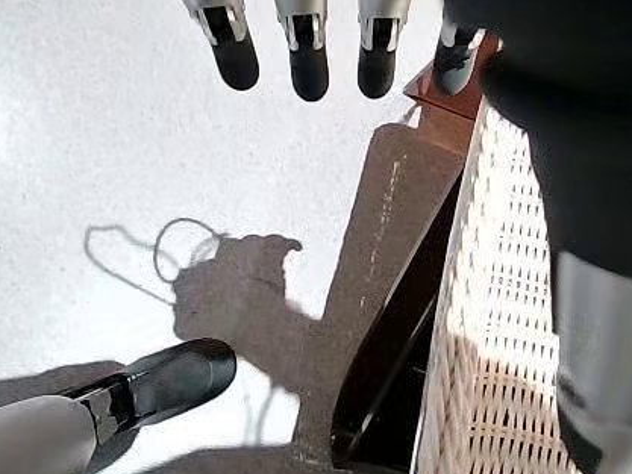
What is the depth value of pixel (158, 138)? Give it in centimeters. roughly 56.3 cm
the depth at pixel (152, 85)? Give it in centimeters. roughly 57.5 cm
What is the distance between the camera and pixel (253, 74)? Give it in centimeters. roughly 16.4 cm
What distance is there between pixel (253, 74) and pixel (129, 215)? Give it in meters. roughly 0.420 m
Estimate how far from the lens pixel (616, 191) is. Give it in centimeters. roughly 6.0 cm
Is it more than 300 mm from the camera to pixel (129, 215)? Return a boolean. true
